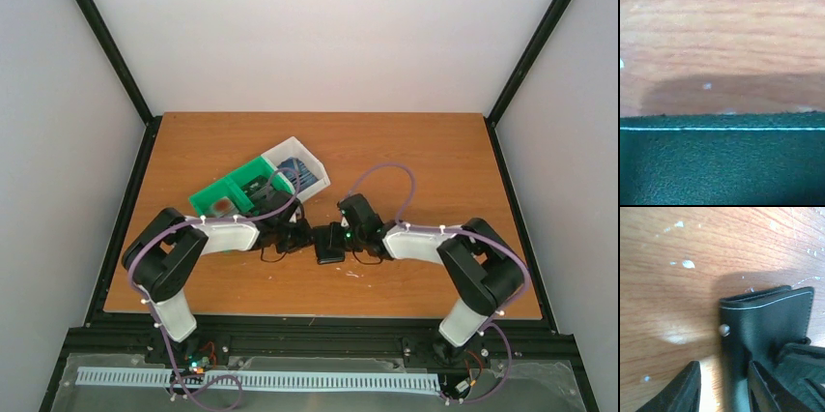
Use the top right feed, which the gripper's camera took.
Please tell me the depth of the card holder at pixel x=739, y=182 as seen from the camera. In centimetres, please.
About 9.2 centimetres.
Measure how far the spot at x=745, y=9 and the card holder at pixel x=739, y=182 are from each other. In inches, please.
About 2.0 inches.
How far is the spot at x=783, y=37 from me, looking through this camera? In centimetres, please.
About 11.2 centimetres.
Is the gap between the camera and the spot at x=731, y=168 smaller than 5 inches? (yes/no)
Yes.
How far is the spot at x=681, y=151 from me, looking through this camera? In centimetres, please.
About 10.0 centimetres.
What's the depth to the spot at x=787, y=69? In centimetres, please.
About 11.0 centimetres.
